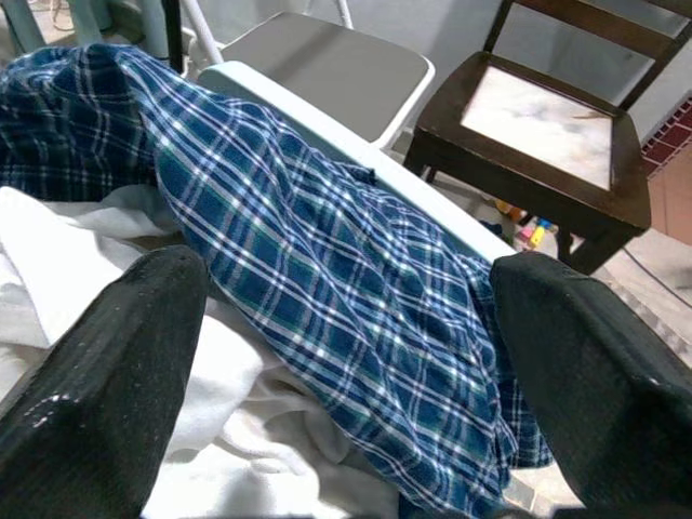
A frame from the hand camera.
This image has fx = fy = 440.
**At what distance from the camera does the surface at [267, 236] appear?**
~6.5 inches

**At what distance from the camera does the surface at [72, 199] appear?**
~8.2 inches

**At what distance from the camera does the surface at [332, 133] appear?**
~13.3 inches

